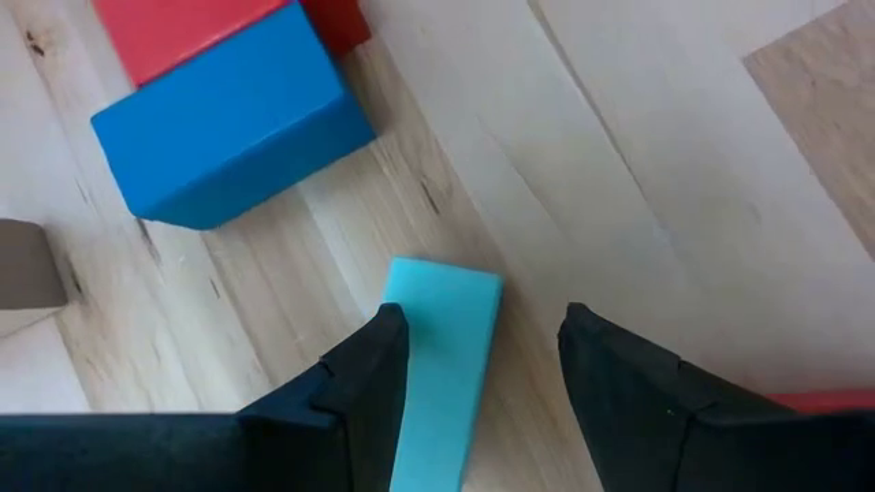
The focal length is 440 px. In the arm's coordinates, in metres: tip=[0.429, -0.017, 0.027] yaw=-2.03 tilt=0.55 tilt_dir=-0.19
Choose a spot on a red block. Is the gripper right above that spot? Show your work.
Red block: at (193, 29)
Spot straight below the gripper: (482, 327)
Error right in the picture ≈ -0.069 m
Error up in the picture ≈ 0.073 m
Picture right, in the arm's axes = (cos(yaw), sin(yaw)) = (cos(-2.03), sin(-2.03)) = (-0.443, -0.896)
Picture up, in the arm's axes = (-sin(yaw), cos(yaw)) = (0.896, -0.443)
Move = error right × picture right + error up × picture up = -0.069 × (-0.443, -0.896) + 0.073 × (0.896, -0.443) = (0.096, 0.029) m
Target = tip + move = (0.429, -0.017) + (0.096, 0.029) = (0.525, 0.012) m
Length of the move = √(0.096² + 0.029²) = 0.100 m
Lined up (within 0.02 m)? 0.100 ≥ 0.02, so no
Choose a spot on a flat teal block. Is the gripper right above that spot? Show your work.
Flat teal block: at (440, 357)
Spot straight below the gripper: (482, 327)
Error right in the picture ≈ -0.011 m
Error up in the picture ≈ -0.008 m
Picture right, in the arm's axes = (cos(yaw), sin(yaw)) = (cos(-2.03), sin(-2.03)) = (-0.443, -0.896)
Picture up, in the arm's axes = (-sin(yaw), cos(yaw)) = (0.896, -0.443)
Move = error right × picture right + error up × picture up = -0.011 × (-0.443, -0.896) + (-0.008) × (0.896, -0.443) = (-0.002, 0.013) m
Target = tip + move = (0.429, -0.017) + (-0.002, 0.013) = (0.427, -0.004) m
Length of the move = √((-0.002)² + 0.013²) = 0.013 m
Lined up (within 0.02 m)? 0.013 < 0.02, so yes
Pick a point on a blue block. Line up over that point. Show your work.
Blue block: at (234, 115)
Spot straight below the gripper: (482, 327)
Error right in the picture ≈ -0.057 m
Error up in the picture ≈ 0.050 m
Picture right, in the arm's axes = (cos(yaw), sin(yaw)) = (cos(-2.03), sin(-2.03)) = (-0.443, -0.896)
Picture up, in the arm's axes = (-sin(yaw), cos(yaw)) = (0.896, -0.443)
Move = error right × picture right + error up × picture up = -0.057 × (-0.443, -0.896) + 0.050 × (0.896, -0.443) = (0.070, 0.029) m
Target = tip + move = (0.429, -0.017) + (0.070, 0.029) = (0.499, 0.012) m
Length of the move = √(0.070² + 0.029²) = 0.076 m
Already lined up (within 0.02 m)? 0.076 ≥ 0.02, so no
